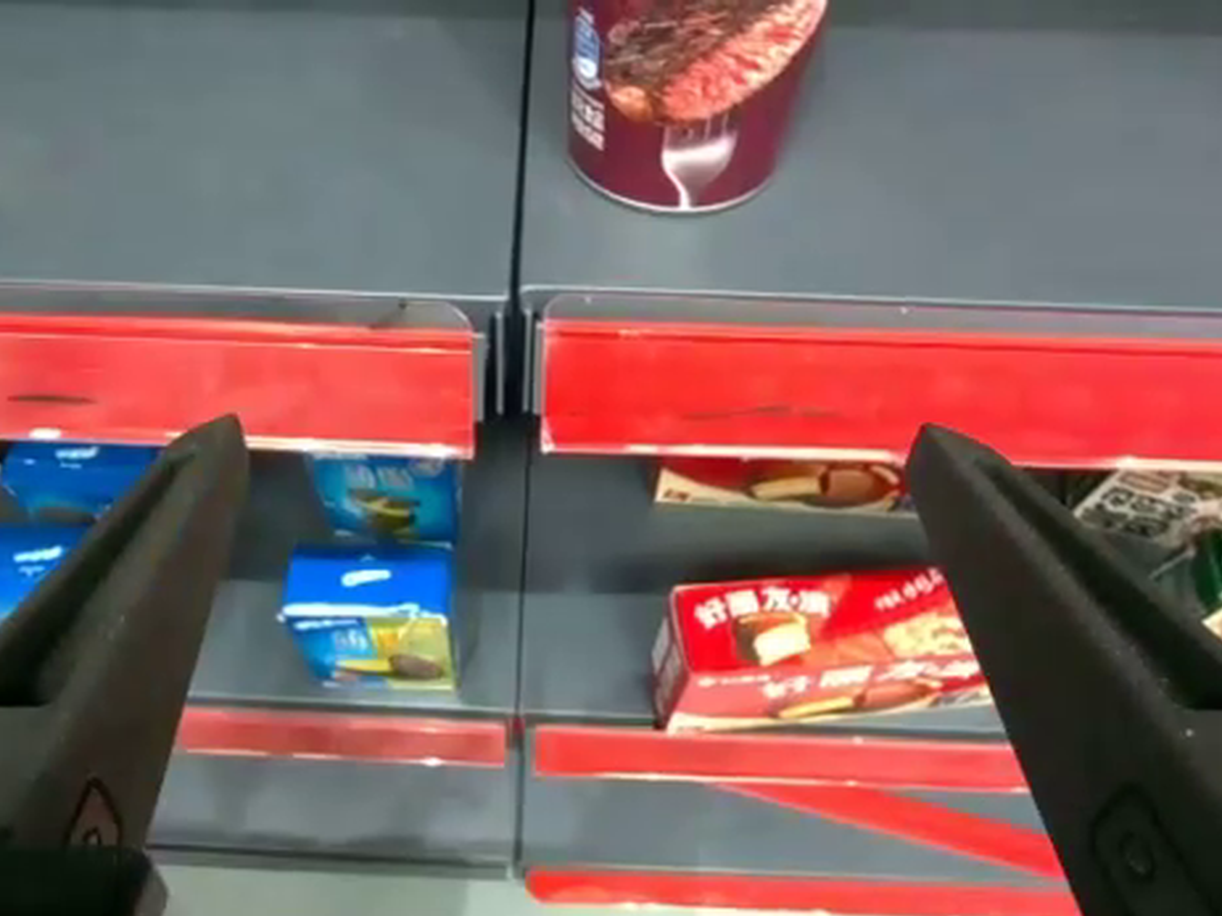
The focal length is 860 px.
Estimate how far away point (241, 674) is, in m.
0.548
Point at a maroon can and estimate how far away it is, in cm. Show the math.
Location: (687, 64)
Edges: (571, 105), (793, 105)
Size in the image = 793 - 571 = 222 px
True size: about 5.9 cm
Depth = focal length * true size / size in the image = 860 * 5.9 / 222 = 22.9 cm
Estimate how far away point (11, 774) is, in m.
0.068
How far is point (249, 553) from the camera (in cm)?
59.2
